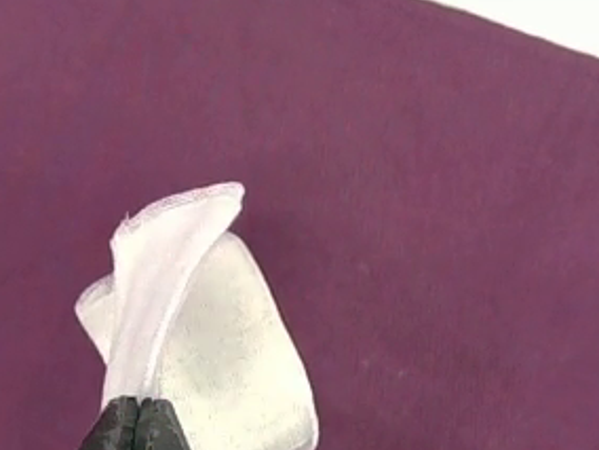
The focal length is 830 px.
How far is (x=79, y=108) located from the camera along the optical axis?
0.23m

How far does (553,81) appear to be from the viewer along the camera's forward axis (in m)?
0.23

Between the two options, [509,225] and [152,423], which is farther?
[509,225]

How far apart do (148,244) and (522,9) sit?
0.12 meters

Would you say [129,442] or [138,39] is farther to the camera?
[138,39]

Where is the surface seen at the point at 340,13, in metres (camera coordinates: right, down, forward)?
(0.011, -0.058, 0.234)

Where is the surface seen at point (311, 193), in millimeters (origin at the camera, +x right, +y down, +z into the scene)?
(3, -8, 229)

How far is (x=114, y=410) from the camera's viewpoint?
133 millimetres

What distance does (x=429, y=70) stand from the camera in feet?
0.76

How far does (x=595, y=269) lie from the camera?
0.23 metres

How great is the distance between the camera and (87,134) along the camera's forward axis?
232 millimetres

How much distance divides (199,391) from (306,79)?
3.58 inches

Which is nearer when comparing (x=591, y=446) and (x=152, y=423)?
(x=152, y=423)

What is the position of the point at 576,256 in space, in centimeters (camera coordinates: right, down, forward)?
(7.2, 0.9, 22.8)

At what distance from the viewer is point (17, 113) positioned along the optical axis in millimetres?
232

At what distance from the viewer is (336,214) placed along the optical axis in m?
0.23

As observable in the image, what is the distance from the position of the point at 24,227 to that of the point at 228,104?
6.8 centimetres

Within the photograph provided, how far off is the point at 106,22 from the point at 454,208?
11.1cm

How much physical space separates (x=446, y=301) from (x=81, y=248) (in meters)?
0.10

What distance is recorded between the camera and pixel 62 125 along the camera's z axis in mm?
232

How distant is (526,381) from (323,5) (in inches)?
4.55
